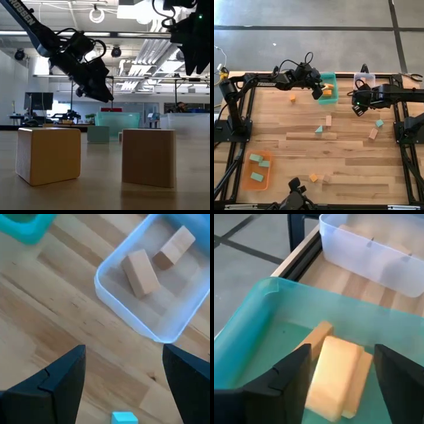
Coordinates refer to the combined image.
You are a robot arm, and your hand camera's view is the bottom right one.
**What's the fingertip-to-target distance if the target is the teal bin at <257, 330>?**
My estimate: 13.5 centimetres.

